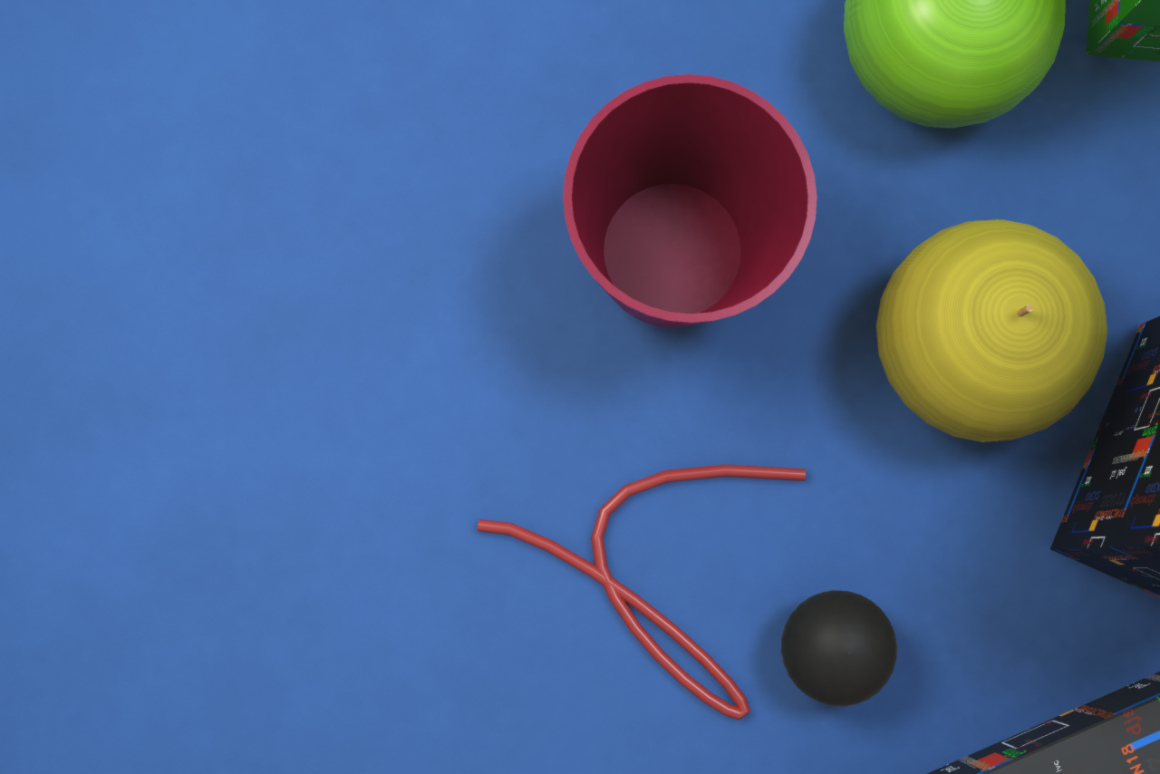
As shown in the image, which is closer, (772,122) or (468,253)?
(772,122)

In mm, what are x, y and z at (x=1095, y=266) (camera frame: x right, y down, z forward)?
(207, -49, 590)

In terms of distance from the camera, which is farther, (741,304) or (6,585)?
(6,585)

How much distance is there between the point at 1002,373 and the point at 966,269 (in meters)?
0.039

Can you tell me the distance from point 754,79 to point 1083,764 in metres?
0.292

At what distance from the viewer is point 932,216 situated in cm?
59.2

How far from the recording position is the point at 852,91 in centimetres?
59.8

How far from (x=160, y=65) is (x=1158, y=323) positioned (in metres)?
0.408

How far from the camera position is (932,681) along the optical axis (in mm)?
569

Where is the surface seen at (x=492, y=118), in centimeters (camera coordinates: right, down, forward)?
(-3.5, -10.9, 59.5)

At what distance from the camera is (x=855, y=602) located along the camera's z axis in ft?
1.769

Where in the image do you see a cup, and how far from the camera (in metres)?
(689, 199), 0.587 metres

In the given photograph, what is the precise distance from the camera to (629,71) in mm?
598

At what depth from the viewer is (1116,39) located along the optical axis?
1.905ft

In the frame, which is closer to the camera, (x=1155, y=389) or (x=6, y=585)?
(x=1155, y=389)

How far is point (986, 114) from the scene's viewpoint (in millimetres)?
552

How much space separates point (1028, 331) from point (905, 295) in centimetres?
4.5

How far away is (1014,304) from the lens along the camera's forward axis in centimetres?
51.0
